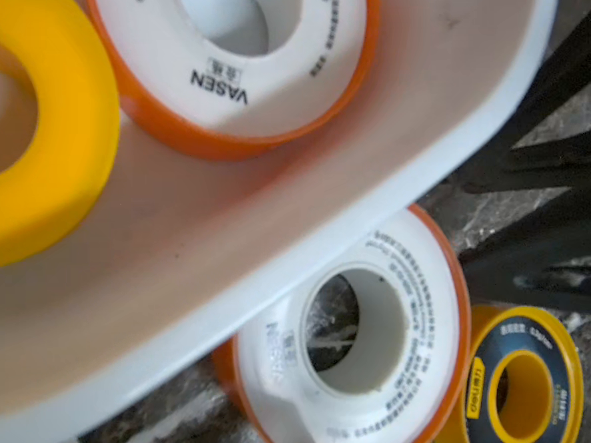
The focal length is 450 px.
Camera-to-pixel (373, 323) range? 13.8 centimeters.
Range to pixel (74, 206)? 8.6 centimeters.
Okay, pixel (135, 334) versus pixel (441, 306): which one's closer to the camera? Pixel (135, 334).
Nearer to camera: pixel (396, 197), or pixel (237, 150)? Pixel (396, 197).
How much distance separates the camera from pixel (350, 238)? 6.8 centimeters.
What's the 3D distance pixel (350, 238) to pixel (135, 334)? 3.3 centimeters.
